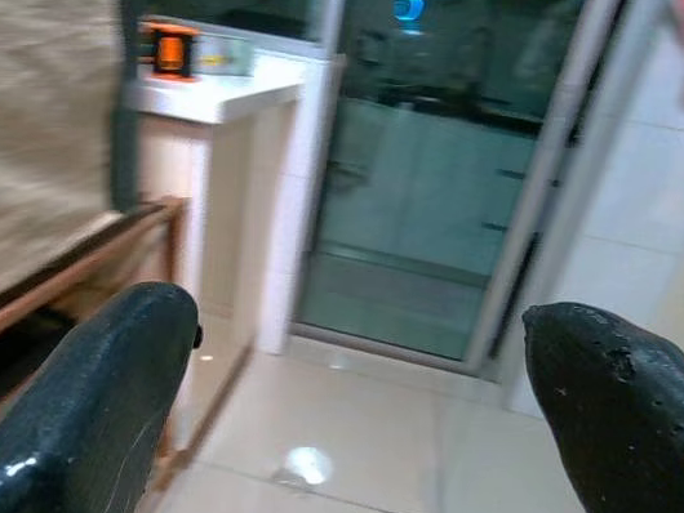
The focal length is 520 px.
A string stretched from the surface at 39,16 to the surface at 614,380 would measure 49.9 cm.
A string stretched from the surface at 45,400 to the surface at 226,438 would measure 110.8 cm.
A string stretched from the surface at 125,312 to the surface at 620,90 would measure 123.8 cm.
